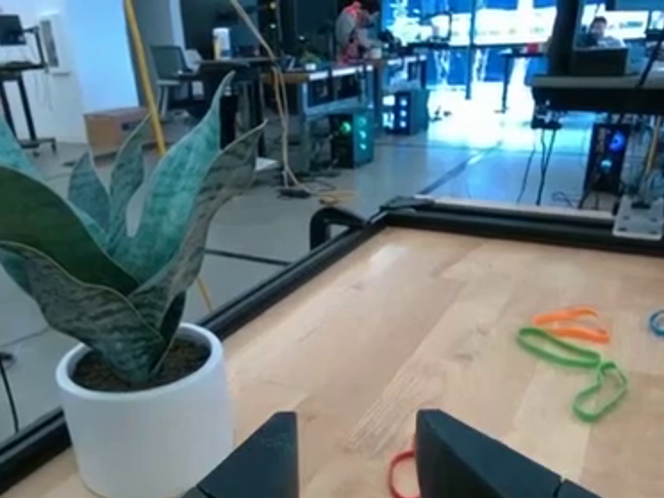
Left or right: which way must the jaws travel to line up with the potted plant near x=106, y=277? Left
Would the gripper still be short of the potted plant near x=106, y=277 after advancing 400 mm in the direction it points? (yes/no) No
